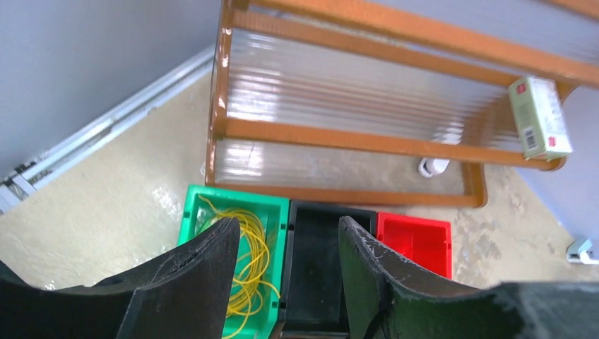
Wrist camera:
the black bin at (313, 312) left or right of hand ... right
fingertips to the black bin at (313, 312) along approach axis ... 6.1 cm
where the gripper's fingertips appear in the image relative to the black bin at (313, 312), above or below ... above
